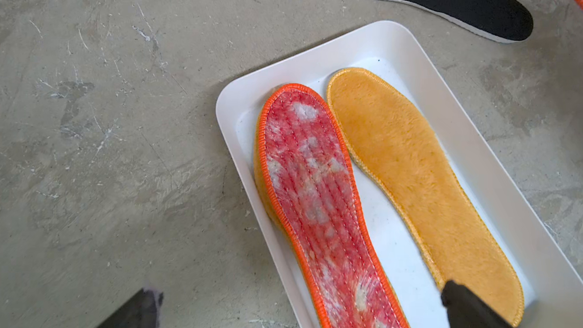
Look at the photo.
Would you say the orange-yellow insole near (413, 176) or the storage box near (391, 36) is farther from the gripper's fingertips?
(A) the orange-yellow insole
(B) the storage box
B
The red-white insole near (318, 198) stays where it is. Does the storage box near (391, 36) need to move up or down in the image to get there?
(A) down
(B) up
A
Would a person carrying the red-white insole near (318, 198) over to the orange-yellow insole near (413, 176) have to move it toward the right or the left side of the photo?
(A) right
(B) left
A
